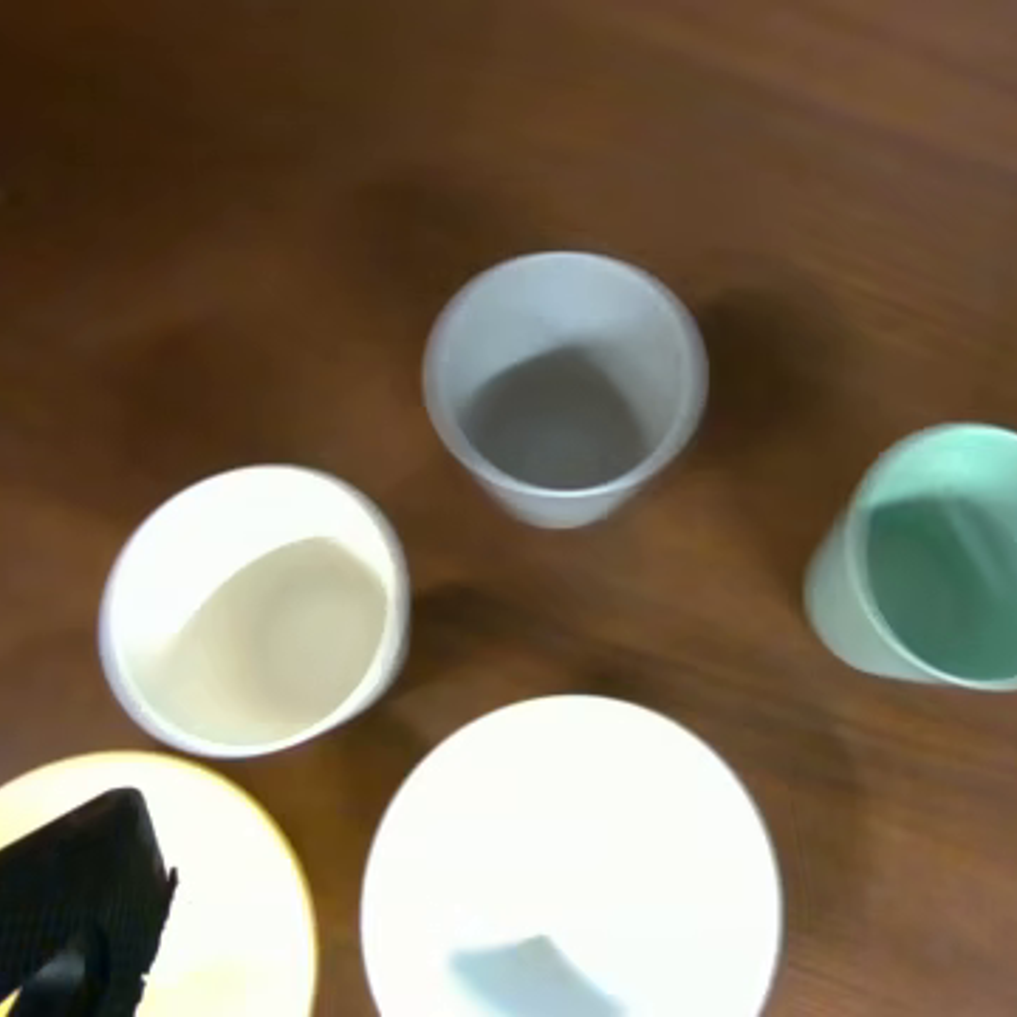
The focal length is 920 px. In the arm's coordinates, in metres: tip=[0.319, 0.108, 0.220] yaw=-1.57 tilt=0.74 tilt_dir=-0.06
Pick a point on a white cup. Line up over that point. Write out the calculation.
White cup: at (566, 363)
Going straight down, the gripper lands at: (565, 797)
Gap right in the image ≈ -0.004 m
Gap up in the image ≈ 0.149 m
Image right, in the arm's axes = (cos(yaw), sin(yaw)) = (cos(-1.57), sin(-1.57)) = (0.001, -1.000)
Image up, in the arm's axes = (-sin(yaw), cos(yaw)) = (1.000, 0.001)
Move = gap right * image right + gap up * image up = -0.004 * (0.001, -1.000) + 0.149 * (1.000, 0.001) = (0.149, 0.004) m
Target = tip + move = (0.319, 0.108) + (0.149, 0.004) = (0.468, 0.112) m
Distance to move = sqrt(0.149^2 + 0.004^2) = 0.149 m
Lined up before the move (within 0.02 m)? 0.149 >= 0.02, so no
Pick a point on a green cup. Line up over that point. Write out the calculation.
Green cup: at (967, 560)
Going straight down, the gripper lands at: (565, 797)
Gap right in the image ≈ 0.142 m
Gap up in the image ≈ 0.083 m
Image right, in the arm's axes = (cos(yaw), sin(yaw)) = (cos(-1.57), sin(-1.57)) = (0.001, -1.000)
Image up, in the arm's axes = (-sin(yaw), cos(yaw)) = (1.000, 0.001)
Move = gap right * image right + gap up * image up = 0.142 * (0.001, -1.000) + 0.083 * (1.000, 0.001) = (0.083, -0.142) m
Target = tip + move = (0.319, 0.108) + (0.083, -0.142) = (0.402, -0.034) m
Distance to move = sqrt(0.083^2 + (-0.142)^2) = 0.164 m
Lined up before the move (within 0.02 m)? 0.164 >= 0.02, so no
